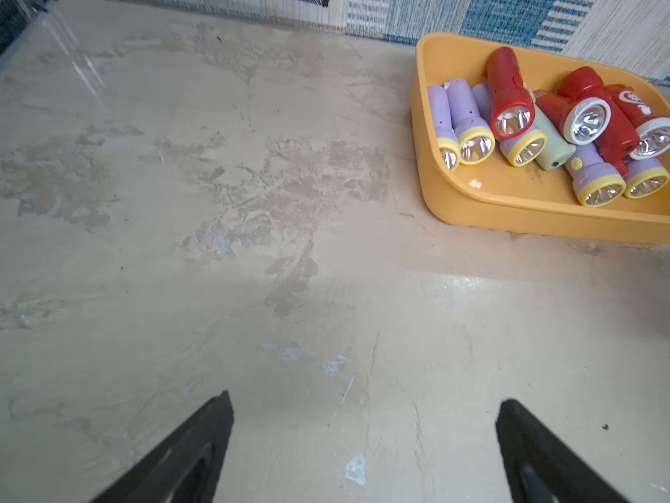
Still short of the outermost lilac flashlight at pixel (438, 100) after the jaws advance 20 centimetres straight ahead?

yes

sideways + vertical offset from gripper axis to the red flashlight at pixel (510, 112)

16 centimetres right, then 7 centimetres up

Along the approach axis only, how far from the fingertips to the red flashlight at pixel (510, 112)?

30 centimetres

What's the sideways correction so the jaws line up with the outermost lilac flashlight at pixel (438, 100)?

9 centimetres right

Would you say the end effector should go up or down, in its camera view, to point directly at the outermost lilac flashlight at pixel (438, 100)?

up

